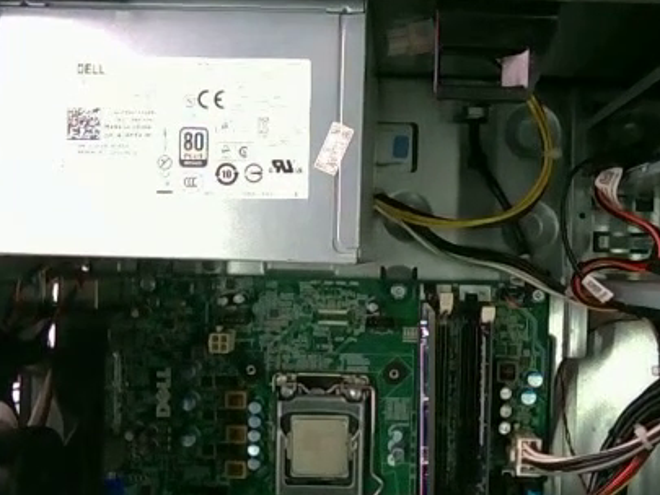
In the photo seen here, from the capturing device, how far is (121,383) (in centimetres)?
34.9

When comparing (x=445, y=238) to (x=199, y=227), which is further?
(x=445, y=238)

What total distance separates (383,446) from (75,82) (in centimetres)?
22.7

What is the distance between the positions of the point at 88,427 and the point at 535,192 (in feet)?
0.74

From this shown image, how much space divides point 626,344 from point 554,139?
118 millimetres

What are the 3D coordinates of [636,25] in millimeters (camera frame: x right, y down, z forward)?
(102, -75, 208)

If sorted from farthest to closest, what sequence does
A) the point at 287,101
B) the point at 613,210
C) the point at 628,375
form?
the point at 628,375 > the point at 613,210 > the point at 287,101

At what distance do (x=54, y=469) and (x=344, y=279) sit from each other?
15.7 cm

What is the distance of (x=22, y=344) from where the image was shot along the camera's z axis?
258 millimetres

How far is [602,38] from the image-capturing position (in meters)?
0.23

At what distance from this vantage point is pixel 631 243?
328 millimetres

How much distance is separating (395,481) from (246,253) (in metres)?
0.19

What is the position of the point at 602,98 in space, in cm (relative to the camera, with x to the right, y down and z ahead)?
(14.4, -7.9, 33.1)

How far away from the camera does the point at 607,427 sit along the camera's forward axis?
33.6cm

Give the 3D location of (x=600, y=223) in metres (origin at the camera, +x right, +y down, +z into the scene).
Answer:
(0.143, -0.013, 0.330)

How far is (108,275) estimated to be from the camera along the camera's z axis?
0.34 metres

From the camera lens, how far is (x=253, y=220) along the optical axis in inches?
7.86

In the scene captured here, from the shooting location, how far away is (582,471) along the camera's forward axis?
0.912 feet

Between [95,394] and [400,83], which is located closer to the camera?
[95,394]

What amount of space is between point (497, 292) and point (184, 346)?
0.546 ft

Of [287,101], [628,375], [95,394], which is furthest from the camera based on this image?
[628,375]

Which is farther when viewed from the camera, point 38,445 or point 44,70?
point 38,445

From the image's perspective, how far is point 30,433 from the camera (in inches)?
9.68
